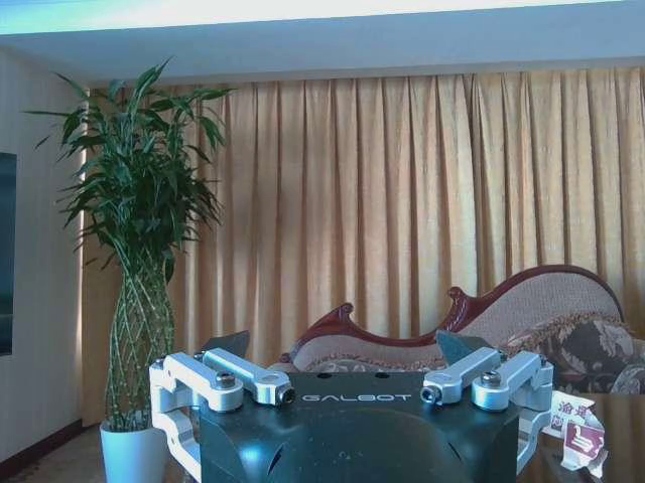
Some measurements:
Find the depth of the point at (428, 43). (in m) Roughly 2.121 m
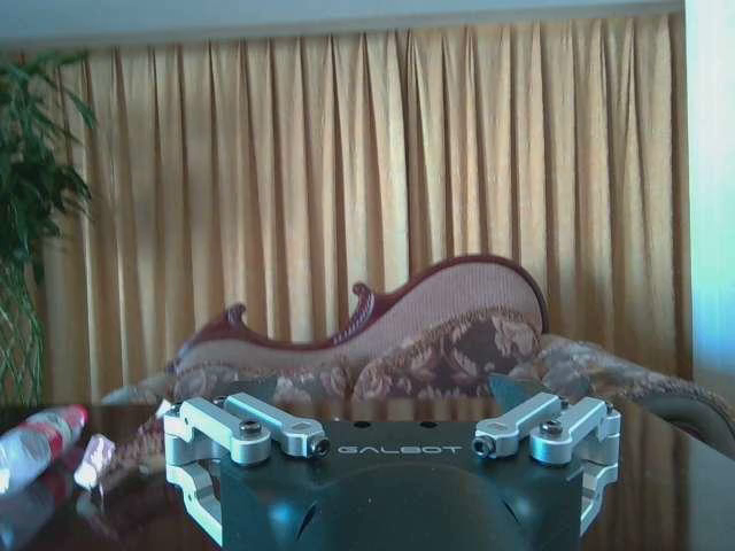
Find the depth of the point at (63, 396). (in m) Roughly 2.566 m
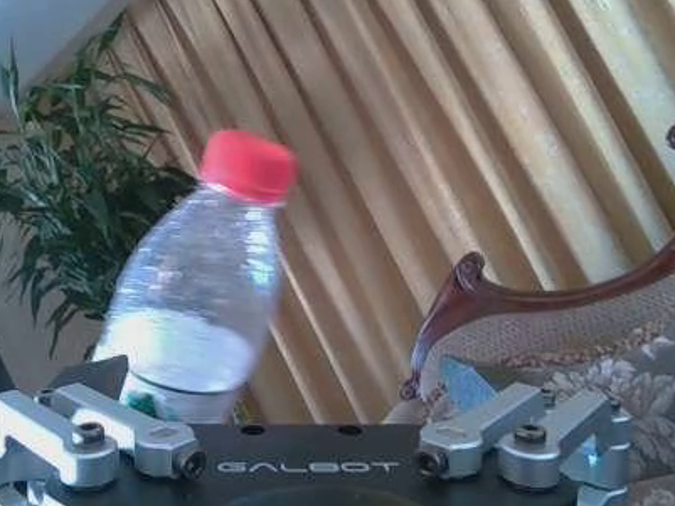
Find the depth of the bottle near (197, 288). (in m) Roughly 0.355 m
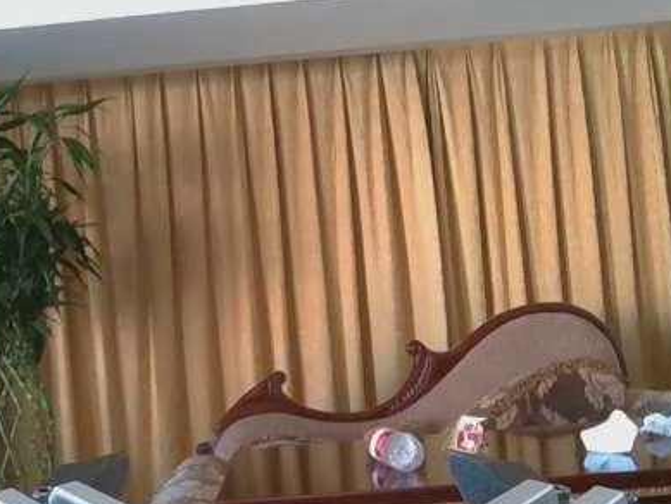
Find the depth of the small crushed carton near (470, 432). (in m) Roughly 1.215 m
